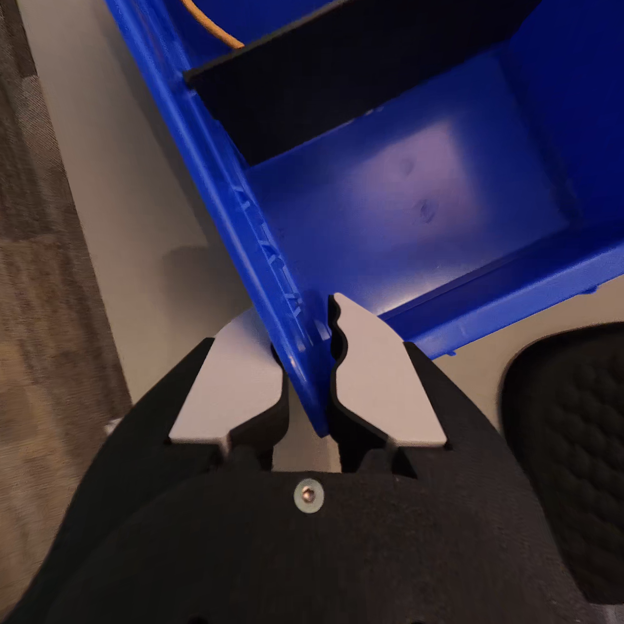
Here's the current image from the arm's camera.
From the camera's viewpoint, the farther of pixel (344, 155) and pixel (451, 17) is pixel (344, 155).
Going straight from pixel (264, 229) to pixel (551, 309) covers 197mm.
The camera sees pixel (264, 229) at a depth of 145mm.
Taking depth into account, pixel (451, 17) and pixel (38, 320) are 1343mm apart.
